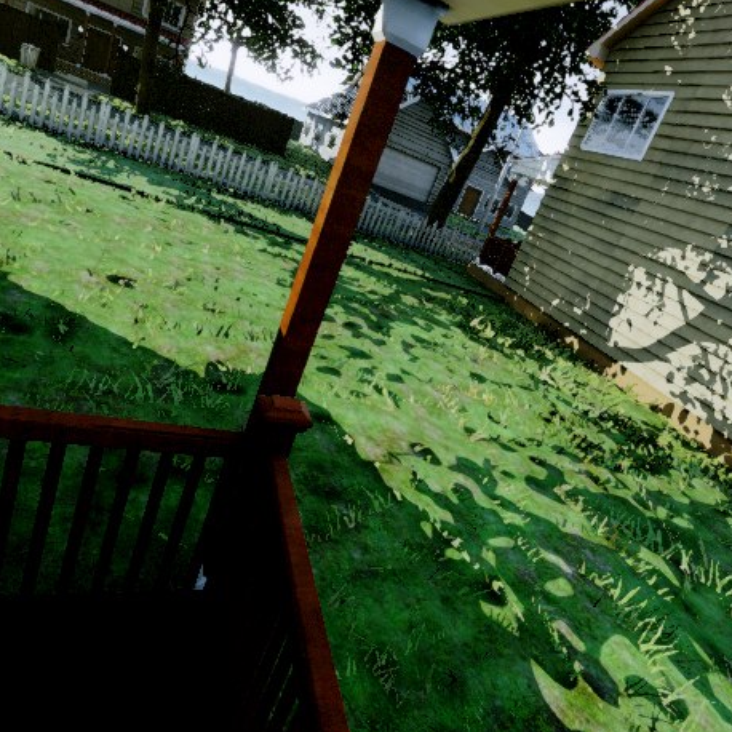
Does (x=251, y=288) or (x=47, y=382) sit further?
(x=251, y=288)

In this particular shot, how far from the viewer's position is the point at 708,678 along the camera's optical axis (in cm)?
346

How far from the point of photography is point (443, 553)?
3.68 meters

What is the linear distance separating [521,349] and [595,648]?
646cm

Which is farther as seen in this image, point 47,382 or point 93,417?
point 47,382

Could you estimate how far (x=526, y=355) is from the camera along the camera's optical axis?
9.08 m

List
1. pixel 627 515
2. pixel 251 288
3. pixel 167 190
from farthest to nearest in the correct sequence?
pixel 167 190
pixel 251 288
pixel 627 515

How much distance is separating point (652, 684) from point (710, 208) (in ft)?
26.3

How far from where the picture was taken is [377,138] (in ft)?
6.06

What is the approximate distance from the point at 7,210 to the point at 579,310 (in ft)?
32.5

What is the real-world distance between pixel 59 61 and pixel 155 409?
101 ft

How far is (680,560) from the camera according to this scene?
15.3ft

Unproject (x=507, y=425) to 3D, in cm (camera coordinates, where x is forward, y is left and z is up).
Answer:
(601, -169, -69)

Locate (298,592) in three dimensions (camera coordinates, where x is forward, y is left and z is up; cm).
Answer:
(137, 16, -56)

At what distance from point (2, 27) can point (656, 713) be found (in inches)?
1249

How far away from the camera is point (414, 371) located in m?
6.51

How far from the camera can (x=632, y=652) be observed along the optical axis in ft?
11.3

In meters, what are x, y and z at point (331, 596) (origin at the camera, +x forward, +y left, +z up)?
(3.02, 0.17, -1.27)

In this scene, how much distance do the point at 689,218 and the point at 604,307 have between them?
7.42 feet

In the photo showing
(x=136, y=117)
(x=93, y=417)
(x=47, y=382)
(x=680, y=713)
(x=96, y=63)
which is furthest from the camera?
(x=96, y=63)

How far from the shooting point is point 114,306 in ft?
17.3

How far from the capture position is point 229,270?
7.46 meters
